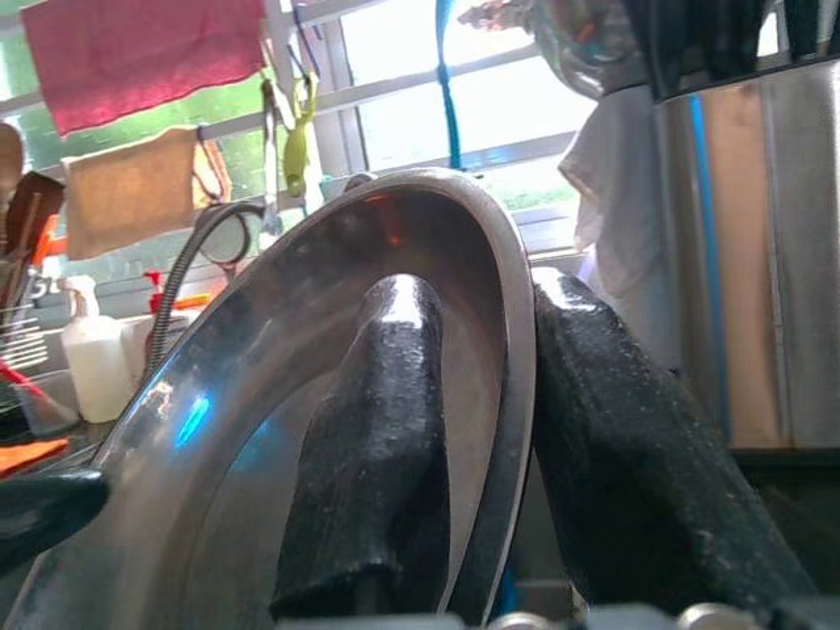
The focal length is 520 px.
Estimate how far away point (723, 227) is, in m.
0.303
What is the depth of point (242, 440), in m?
0.214
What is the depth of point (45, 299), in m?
0.753
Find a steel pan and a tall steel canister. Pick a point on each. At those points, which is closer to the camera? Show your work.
Steel pan: at (179, 551), depth: about 19.2 cm
Tall steel canister: at (751, 147), depth: about 29.1 cm
Depths: 19.2 < 29.1
Closer to the camera: steel pan
